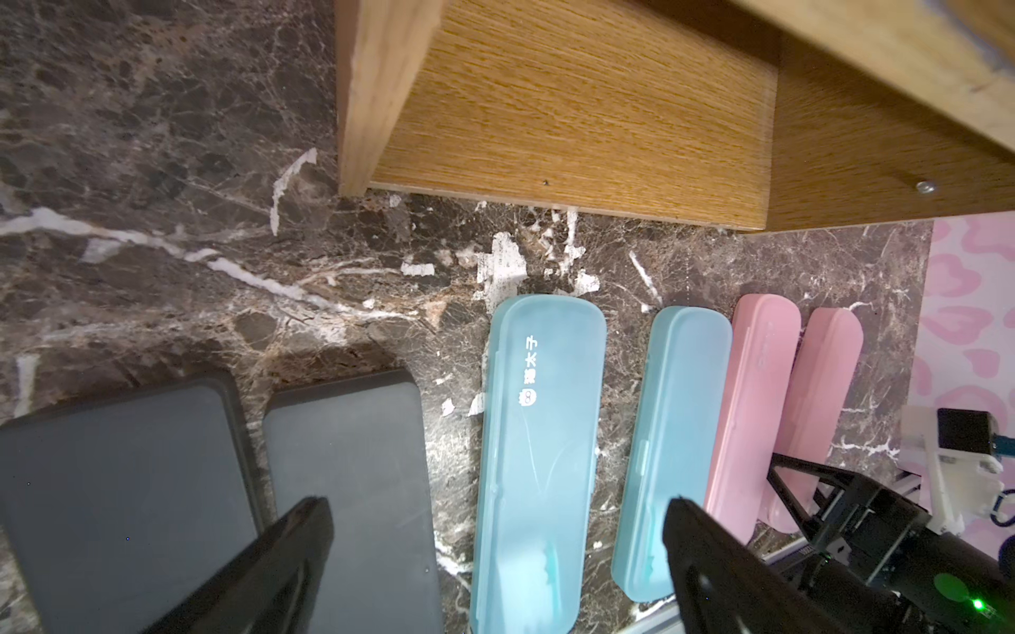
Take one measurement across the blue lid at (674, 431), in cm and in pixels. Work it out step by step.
True size ≈ 21.6 cm
Edge pixels: (646, 601), (696, 307)
Size in the image = sqrt((696 - 646)^2 + (601 - 307)^2) = 298 px
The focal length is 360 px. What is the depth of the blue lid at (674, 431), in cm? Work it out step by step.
Depth = focal length * true size / size in the image = 360 * 21.6 / 298 = 26.1 cm
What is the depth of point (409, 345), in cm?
19.5
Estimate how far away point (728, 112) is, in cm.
25.0
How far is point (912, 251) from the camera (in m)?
0.441
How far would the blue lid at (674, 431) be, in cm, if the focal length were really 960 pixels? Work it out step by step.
Depth = focal length * true size / size in the image = 960 * 21.6 / 298 = 69.6 cm
